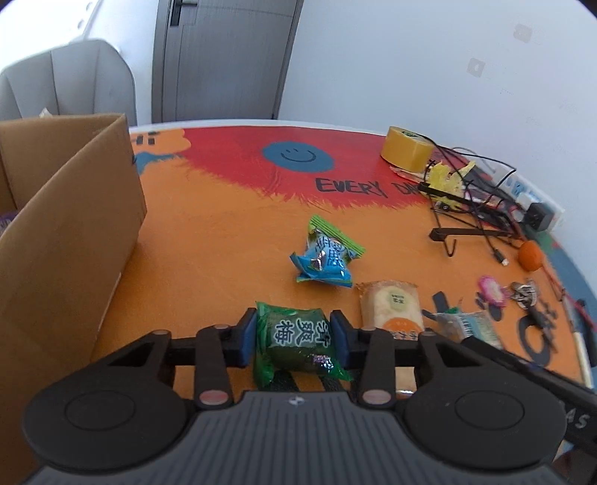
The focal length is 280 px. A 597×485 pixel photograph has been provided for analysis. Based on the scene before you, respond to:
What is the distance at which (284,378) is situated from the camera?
0.147 metres

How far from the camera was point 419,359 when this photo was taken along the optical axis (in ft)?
0.284

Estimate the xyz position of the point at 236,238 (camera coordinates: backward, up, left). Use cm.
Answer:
(-22.0, 0.9, 4.8)

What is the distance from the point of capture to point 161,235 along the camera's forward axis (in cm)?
20.5

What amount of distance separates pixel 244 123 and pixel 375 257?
31.1cm

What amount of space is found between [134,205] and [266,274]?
104 mm

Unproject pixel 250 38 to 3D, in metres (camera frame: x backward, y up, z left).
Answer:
(-1.353, 1.329, 0.281)

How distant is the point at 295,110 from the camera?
1.586m

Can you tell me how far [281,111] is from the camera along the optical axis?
1.777 m

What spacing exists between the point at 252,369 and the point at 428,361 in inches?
4.02

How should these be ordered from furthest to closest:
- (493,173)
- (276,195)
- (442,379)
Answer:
(493,173) > (276,195) > (442,379)

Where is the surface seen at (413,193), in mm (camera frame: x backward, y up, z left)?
(-350, 78, -160)

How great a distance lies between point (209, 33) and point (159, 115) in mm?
616

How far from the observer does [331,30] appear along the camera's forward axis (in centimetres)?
108.8

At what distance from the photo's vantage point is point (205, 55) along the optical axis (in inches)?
52.35

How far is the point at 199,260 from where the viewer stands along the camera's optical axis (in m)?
0.196

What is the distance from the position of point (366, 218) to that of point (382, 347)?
0.677 feet

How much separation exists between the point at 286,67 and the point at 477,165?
1.519 metres

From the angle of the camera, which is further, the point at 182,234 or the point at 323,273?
the point at 182,234

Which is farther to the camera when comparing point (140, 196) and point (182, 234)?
point (182, 234)

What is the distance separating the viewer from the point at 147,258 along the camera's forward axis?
0.611ft

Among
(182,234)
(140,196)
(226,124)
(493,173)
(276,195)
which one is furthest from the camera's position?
(493,173)

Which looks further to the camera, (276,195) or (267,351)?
(276,195)
